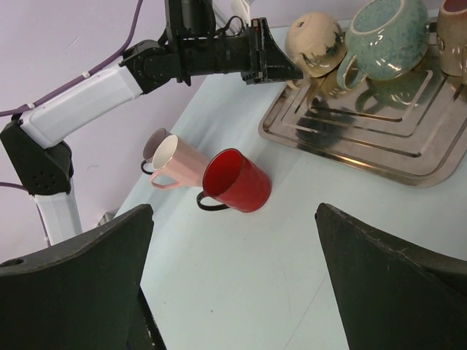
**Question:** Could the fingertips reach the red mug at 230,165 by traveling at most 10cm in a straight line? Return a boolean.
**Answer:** false

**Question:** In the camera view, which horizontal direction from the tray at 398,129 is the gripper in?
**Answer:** left

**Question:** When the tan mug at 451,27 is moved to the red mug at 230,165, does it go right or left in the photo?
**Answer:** left

